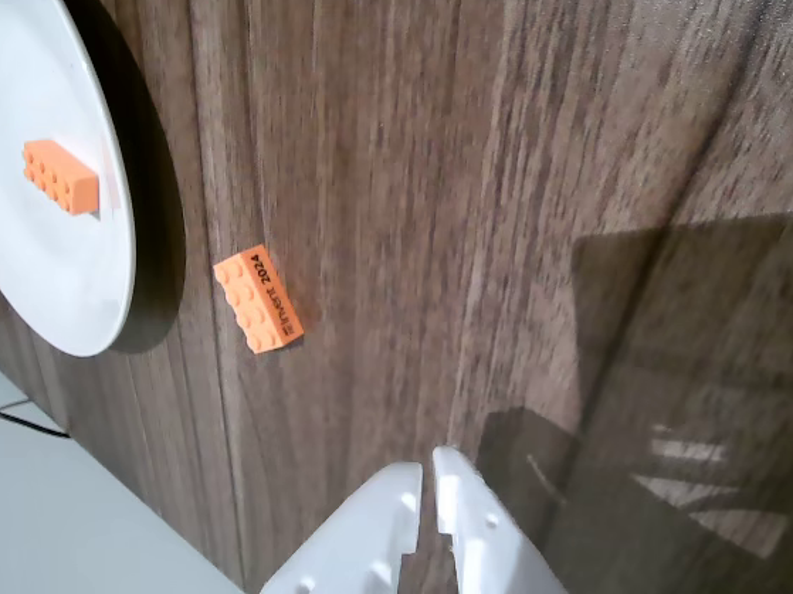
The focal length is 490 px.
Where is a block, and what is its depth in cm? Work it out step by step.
Pixel: (260, 298)
Edge pixels: (236, 253), (280, 347)
Apparent size = sqrt((280 - 236)**2 + (347 - 253)**2) = 104 px
Actual size ~ 3.5 cm
Depth = focal length * actual size / apparent size = 490 * 3.5 / 104 = 16.5 cm
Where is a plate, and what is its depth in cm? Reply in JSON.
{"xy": [30, 41], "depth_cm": 20.6}
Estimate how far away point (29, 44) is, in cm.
20.7
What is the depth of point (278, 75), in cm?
14.0
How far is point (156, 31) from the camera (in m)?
0.167
